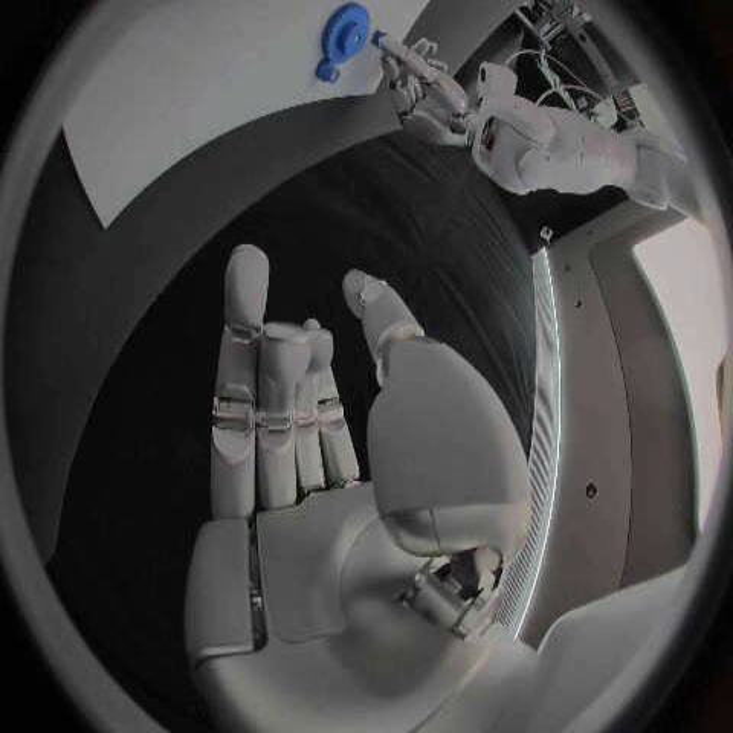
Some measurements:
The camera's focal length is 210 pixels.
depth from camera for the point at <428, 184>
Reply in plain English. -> Somewhere near 109.0 cm.
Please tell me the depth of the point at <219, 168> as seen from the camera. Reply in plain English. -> About 14.3 cm.
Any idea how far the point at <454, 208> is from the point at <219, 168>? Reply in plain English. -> 146.7 cm or so.
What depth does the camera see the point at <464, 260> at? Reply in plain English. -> That's 106.7 cm.
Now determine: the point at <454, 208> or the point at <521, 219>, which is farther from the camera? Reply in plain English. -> My answer is the point at <521, 219>.
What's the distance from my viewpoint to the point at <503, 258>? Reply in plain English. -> 138.5 cm from the camera.
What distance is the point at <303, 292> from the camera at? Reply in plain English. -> It's about 59.0 cm away.
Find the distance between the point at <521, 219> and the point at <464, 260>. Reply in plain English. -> ~195.2 cm
